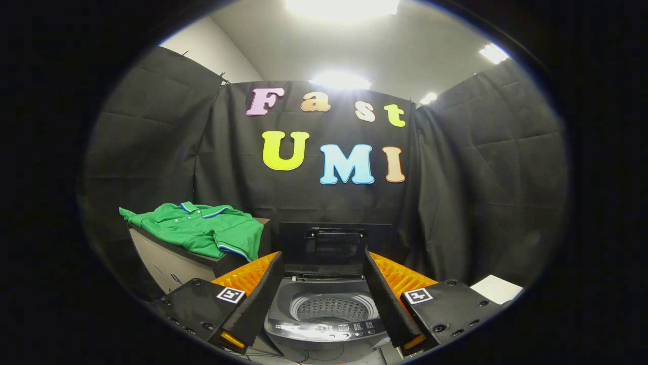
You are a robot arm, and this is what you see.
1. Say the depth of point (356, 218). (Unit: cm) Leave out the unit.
107.5
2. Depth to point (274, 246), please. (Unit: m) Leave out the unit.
0.497
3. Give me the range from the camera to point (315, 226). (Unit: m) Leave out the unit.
0.486
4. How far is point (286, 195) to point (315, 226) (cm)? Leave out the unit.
62.7
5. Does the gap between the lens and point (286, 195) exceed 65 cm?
Yes.
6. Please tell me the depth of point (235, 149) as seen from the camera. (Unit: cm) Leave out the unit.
99.5
